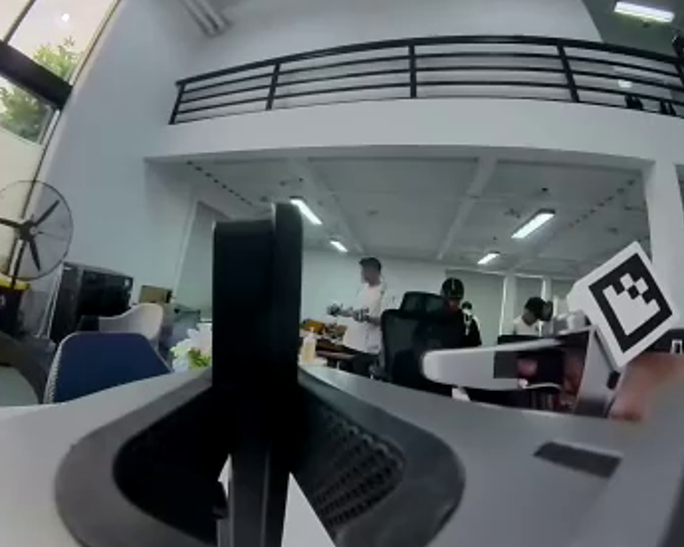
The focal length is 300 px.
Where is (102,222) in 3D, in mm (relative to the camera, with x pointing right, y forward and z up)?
(-2602, 2564, 482)

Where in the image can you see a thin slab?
(262,369)

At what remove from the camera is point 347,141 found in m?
2.475

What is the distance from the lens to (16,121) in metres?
1.517

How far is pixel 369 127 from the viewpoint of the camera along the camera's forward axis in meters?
2.444

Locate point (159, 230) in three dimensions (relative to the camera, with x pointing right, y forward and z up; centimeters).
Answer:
(-237.8, 342.3, 51.2)

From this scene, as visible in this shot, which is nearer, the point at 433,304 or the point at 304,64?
the point at 433,304

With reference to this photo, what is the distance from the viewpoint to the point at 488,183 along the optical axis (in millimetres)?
3346

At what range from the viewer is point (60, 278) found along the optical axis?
185.5 cm

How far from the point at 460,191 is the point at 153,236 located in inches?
153.82

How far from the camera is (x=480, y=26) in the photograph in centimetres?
248.2

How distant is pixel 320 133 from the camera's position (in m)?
2.523

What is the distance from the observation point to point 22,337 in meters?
1.756

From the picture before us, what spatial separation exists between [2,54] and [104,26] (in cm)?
135.1

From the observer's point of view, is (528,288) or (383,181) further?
(528,288)

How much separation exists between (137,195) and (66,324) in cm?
182.2

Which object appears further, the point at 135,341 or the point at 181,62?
the point at 181,62

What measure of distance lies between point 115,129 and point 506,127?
12.831ft
